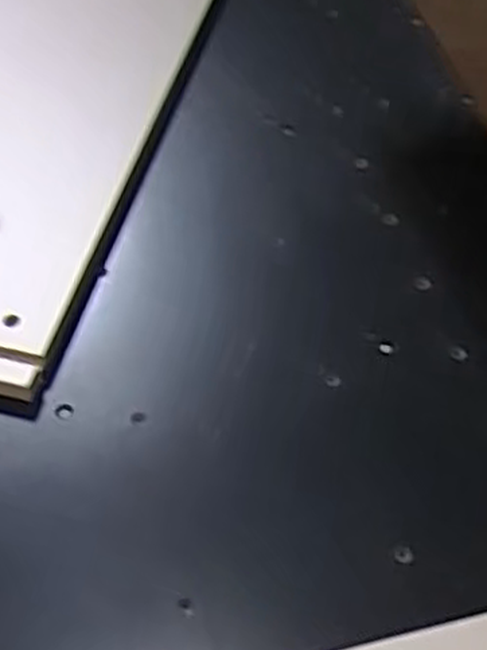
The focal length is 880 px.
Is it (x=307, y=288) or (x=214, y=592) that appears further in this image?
(x=307, y=288)

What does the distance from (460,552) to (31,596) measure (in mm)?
274

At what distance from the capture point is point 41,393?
63.9 cm

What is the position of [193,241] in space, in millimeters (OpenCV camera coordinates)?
(-43, -70, 770)

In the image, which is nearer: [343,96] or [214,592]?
[214,592]

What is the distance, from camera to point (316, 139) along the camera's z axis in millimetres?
844

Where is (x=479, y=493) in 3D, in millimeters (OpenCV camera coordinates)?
(160, 114, 595)

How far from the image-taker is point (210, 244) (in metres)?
0.767

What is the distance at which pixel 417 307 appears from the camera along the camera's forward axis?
2.289 feet

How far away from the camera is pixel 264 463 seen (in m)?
0.608

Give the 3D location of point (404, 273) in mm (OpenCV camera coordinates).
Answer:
(129, -40, 725)

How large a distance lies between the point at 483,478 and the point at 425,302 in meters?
0.159

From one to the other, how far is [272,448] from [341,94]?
1.299ft

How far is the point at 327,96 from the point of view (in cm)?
86.5

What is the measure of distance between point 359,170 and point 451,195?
82mm

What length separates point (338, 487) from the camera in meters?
0.598

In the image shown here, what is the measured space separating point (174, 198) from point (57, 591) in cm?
39.3

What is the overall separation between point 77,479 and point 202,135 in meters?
0.389

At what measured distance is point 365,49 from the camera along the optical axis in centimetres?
93.1

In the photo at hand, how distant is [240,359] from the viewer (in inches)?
26.18

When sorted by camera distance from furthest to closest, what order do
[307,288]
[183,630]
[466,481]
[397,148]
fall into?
1. [397,148]
2. [307,288]
3. [466,481]
4. [183,630]

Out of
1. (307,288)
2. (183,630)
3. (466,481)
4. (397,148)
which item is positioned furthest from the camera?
(397,148)

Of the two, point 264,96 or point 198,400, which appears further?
point 264,96
